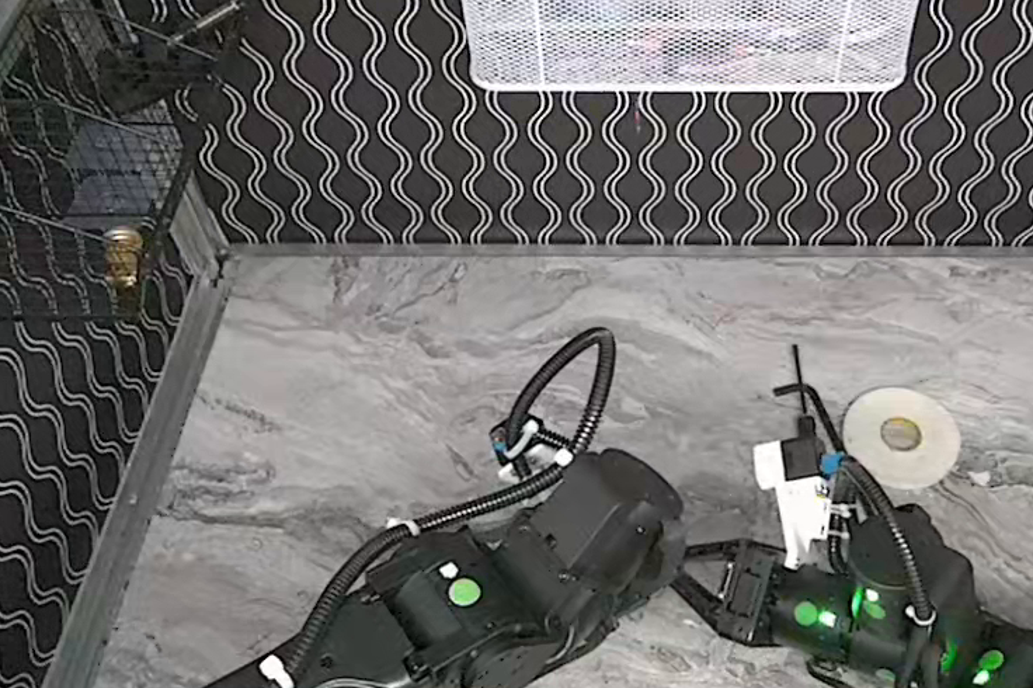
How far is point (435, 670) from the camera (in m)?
0.49
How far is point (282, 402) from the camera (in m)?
1.10
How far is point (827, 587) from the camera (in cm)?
69.1
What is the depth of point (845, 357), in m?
1.13
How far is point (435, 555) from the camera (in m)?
0.53
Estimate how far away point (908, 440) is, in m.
1.06
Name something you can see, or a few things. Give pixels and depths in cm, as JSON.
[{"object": "black wire basket", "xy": [51, 174], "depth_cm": 95.1}, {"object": "brass padlock in basket", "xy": [124, 243], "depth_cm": 82.4}]
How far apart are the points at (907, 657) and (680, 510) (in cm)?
17.2
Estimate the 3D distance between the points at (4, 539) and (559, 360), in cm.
56.7
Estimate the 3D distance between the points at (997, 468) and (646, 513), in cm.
59.6
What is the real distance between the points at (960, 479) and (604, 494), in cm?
58.7
